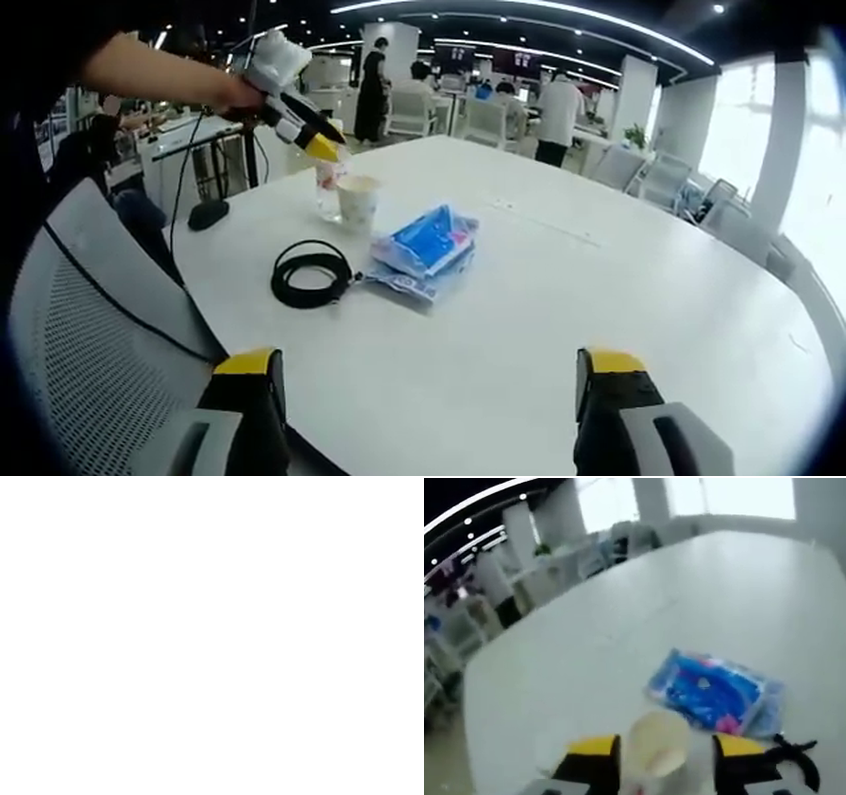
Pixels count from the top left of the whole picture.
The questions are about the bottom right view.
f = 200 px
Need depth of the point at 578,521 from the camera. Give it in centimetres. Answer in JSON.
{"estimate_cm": 411.2}

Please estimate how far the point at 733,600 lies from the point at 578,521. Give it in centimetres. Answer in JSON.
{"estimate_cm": 476.0}

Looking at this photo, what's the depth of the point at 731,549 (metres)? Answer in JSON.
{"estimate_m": 1.027}

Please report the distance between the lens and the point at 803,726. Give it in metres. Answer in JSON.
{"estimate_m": 0.190}

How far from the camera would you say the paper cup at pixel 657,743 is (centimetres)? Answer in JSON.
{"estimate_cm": 17.3}

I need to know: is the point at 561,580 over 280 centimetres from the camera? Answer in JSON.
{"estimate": false}

